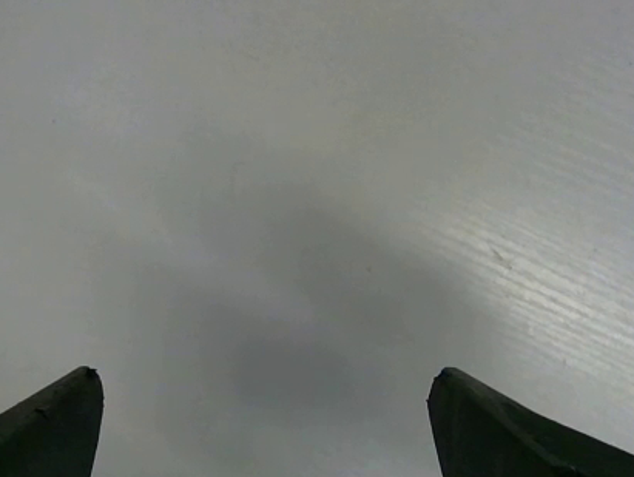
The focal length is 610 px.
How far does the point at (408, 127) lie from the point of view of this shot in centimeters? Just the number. 28.8
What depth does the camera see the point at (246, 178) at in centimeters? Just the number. 30.2
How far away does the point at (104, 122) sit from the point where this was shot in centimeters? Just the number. 32.1
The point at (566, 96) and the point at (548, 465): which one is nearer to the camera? point at (548, 465)
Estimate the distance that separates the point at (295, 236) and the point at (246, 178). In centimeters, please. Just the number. 3.9
